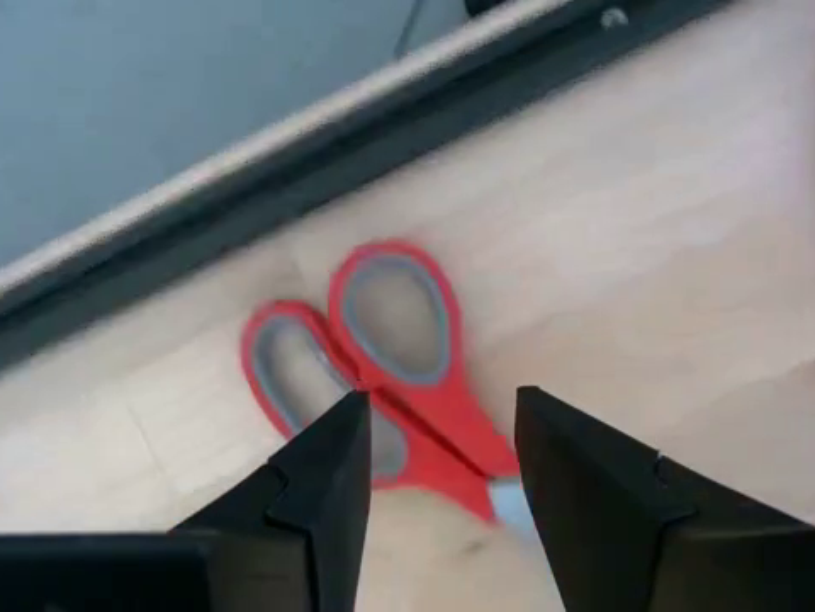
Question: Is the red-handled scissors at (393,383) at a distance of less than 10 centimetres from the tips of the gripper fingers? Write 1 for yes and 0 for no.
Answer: 1

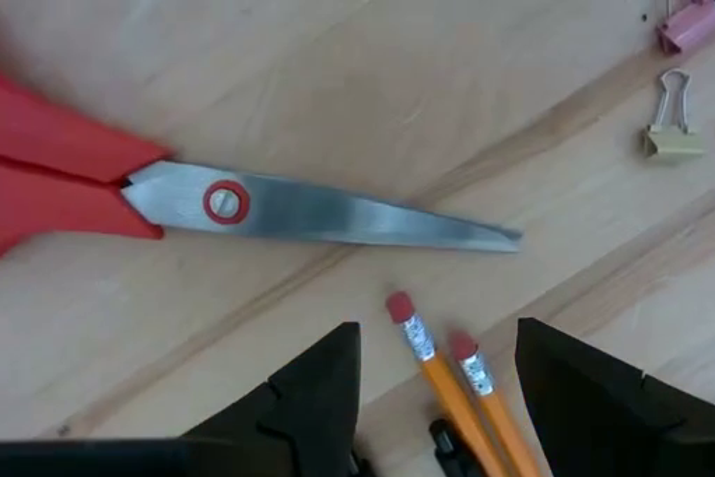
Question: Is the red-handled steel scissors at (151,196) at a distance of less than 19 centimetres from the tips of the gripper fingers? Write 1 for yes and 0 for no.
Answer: 1

